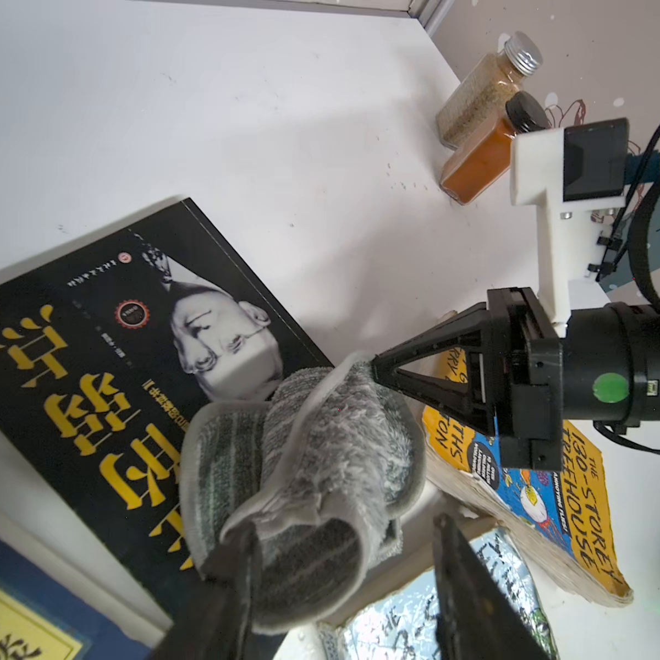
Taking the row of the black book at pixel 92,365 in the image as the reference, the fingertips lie below it.
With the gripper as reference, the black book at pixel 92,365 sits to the left.
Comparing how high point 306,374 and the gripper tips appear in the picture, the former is higher.
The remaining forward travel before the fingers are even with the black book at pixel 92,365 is 9.4 cm.
